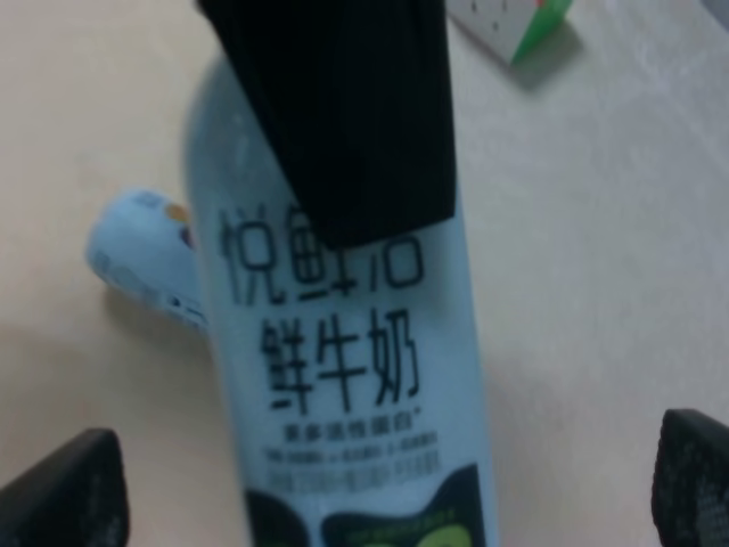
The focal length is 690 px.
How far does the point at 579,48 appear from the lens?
18.38 inches

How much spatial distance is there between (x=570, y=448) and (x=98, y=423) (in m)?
0.24

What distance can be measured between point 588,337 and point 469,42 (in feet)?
0.67

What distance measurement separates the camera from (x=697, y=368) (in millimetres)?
397

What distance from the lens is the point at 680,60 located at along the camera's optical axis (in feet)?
1.56

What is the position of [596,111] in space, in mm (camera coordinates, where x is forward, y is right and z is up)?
(451, 148, 106)

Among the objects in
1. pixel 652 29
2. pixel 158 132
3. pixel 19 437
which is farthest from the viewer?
pixel 652 29

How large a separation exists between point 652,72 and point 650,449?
0.822ft

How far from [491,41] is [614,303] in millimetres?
181

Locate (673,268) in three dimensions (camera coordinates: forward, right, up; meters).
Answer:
(0.418, 0.183, 0.004)

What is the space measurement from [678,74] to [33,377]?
0.43 m

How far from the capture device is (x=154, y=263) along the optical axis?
320 millimetres

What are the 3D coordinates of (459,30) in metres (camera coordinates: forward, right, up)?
(0.453, 0.060, 0.159)

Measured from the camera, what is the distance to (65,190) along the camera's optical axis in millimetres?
373

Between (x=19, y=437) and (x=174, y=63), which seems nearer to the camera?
(x=19, y=437)

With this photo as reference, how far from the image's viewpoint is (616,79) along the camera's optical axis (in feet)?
1.52

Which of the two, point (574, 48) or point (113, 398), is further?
point (574, 48)

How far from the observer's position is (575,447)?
1.211 feet

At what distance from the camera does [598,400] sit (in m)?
0.38

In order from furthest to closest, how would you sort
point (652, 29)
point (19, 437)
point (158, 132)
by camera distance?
1. point (652, 29)
2. point (158, 132)
3. point (19, 437)

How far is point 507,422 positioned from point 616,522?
2.88 inches

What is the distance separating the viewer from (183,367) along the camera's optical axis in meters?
0.35

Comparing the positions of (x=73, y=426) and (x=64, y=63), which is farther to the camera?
(x=64, y=63)
